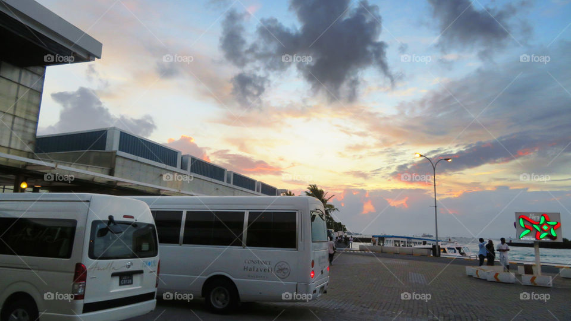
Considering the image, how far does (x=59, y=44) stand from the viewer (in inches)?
666

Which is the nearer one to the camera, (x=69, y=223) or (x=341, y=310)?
(x=69, y=223)

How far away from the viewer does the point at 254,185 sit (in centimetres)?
4766

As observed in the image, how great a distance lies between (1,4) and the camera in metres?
13.7

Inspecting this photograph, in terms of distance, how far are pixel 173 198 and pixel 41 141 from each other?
21.7 metres

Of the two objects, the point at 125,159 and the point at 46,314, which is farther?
the point at 125,159

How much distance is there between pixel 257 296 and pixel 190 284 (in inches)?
71.8

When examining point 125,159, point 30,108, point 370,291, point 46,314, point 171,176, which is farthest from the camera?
point 171,176

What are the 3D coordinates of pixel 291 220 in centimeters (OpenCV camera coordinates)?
(13, 139, 880)

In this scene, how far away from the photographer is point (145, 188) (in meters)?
17.8

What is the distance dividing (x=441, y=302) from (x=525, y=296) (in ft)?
12.0

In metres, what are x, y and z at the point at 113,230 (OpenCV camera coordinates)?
(-2.99, 1.22, 6.56)

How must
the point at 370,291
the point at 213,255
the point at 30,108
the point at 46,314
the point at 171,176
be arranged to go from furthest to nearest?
the point at 171,176 → the point at 30,108 → the point at 370,291 → the point at 213,255 → the point at 46,314

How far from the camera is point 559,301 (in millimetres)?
11969

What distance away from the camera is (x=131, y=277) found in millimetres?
6758

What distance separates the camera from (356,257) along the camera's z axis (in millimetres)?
31719

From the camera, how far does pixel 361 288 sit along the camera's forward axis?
45.4ft

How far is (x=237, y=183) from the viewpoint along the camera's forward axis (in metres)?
42.2

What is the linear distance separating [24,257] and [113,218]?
5.11 feet

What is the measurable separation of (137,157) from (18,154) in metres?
7.42

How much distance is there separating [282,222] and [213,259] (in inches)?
77.4

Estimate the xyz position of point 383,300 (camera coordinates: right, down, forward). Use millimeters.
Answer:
(2953, 4202, 11320)

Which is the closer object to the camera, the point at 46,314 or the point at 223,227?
the point at 46,314
